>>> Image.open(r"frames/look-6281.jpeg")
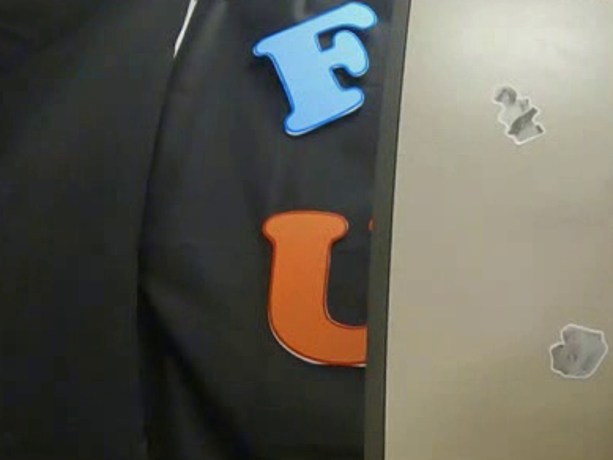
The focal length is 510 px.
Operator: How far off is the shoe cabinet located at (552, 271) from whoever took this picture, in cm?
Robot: ~34.0 centimetres
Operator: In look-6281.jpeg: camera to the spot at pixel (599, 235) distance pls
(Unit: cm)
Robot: ~33.3 centimetres
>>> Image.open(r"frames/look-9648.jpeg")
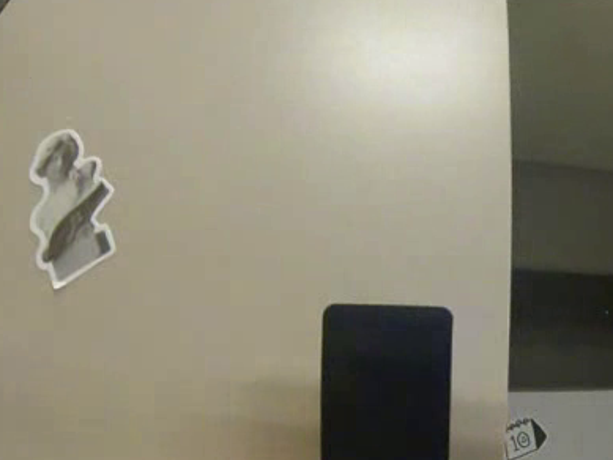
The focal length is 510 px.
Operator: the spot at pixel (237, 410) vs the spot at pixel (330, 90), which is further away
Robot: the spot at pixel (330, 90)
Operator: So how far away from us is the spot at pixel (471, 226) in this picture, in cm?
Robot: ~13.4 centimetres
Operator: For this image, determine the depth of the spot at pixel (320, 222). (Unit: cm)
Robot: ~14.2 centimetres
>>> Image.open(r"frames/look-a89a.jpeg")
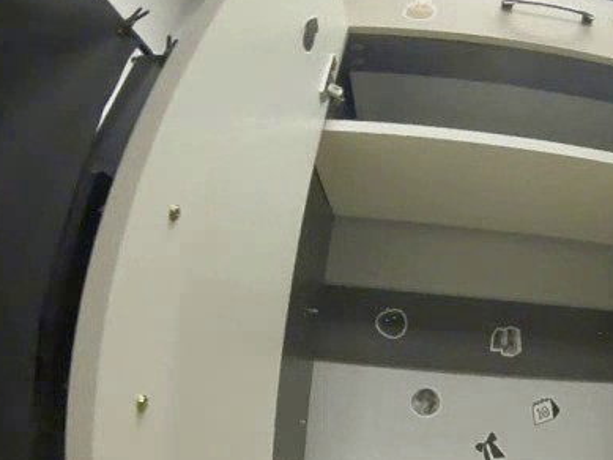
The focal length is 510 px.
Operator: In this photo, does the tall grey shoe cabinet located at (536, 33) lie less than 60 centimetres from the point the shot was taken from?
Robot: yes
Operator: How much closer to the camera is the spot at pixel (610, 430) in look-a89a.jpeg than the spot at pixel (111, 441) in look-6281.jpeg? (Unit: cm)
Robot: 17.2 centimetres
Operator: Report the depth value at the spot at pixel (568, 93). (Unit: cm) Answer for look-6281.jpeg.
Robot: ~36.5 centimetres
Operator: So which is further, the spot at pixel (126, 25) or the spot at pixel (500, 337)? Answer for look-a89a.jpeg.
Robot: the spot at pixel (126, 25)
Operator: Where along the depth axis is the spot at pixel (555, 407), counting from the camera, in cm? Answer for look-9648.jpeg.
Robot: ~37.5 centimetres
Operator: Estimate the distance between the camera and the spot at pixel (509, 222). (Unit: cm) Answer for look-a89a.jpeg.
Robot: ~62.3 centimetres
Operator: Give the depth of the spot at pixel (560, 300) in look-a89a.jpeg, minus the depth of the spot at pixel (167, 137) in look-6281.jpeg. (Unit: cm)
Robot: -32.3 centimetres
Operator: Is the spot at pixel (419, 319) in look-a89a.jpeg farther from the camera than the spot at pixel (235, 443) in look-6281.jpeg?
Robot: no
